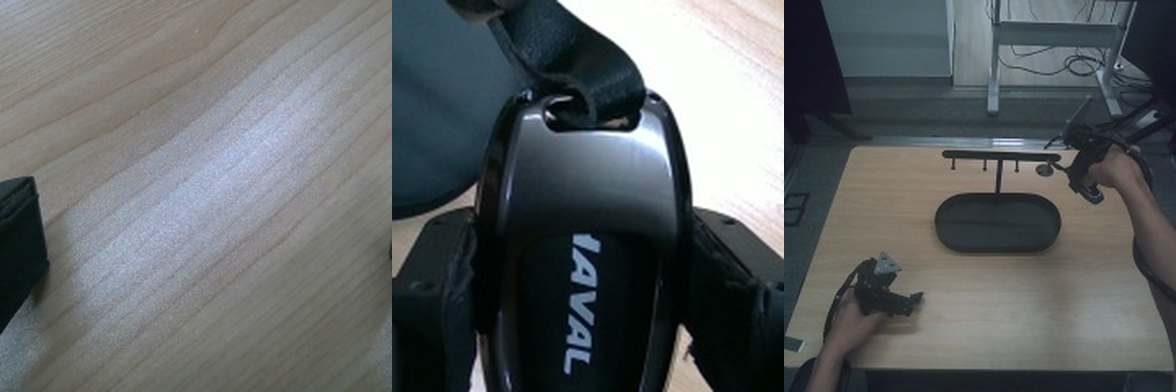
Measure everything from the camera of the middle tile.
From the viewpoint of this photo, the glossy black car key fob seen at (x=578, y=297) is 9 centimetres away.
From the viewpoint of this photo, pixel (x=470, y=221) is 9 centimetres away.
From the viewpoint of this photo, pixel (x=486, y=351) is 9 centimetres away.
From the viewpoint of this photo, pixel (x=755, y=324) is 7 centimetres away.
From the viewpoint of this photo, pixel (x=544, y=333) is 9 centimetres away.
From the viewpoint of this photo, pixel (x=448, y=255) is 8 centimetres away.
